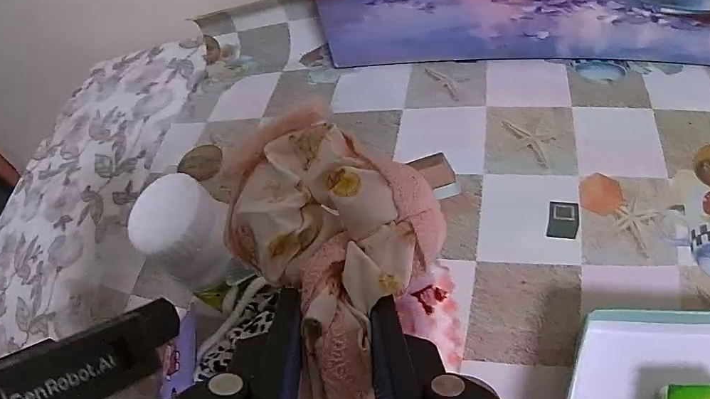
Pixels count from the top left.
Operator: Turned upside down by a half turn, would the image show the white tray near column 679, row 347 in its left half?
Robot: yes
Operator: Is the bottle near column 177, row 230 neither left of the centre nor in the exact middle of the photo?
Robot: no
